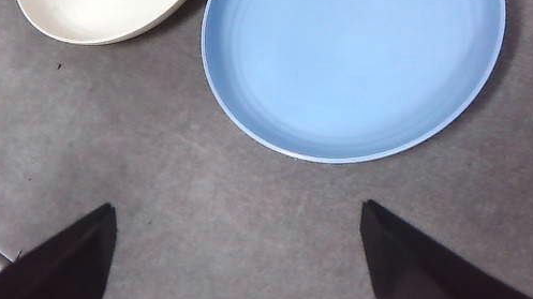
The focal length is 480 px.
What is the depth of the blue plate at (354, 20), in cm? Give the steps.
Physical size ≈ 19.7 cm
Edges: (203, 27), (504, 27)
Apparent size = 504 - 203 = 301 px
Depth = focal length × physical size / apparent size = 480 × 19.7 / 301 = 31.4 cm
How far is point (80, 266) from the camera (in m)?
0.099
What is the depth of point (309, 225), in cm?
31.6
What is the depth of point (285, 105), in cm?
34.0
